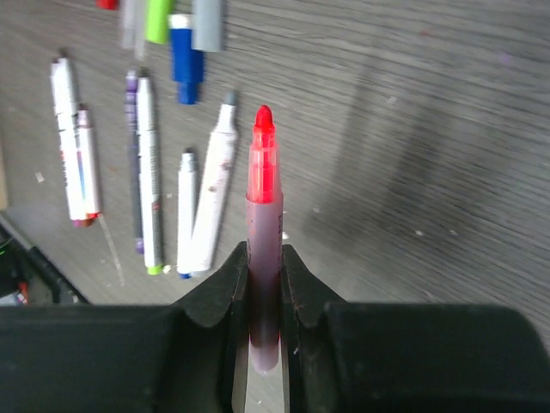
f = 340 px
Give me the width of the pink pen at <264, 195>, please.
Answer: 1.1 centimetres, roughly.
Depth estimate for the pink pen at <264, 195>, please.
Answer: 9.9 centimetres from the camera.
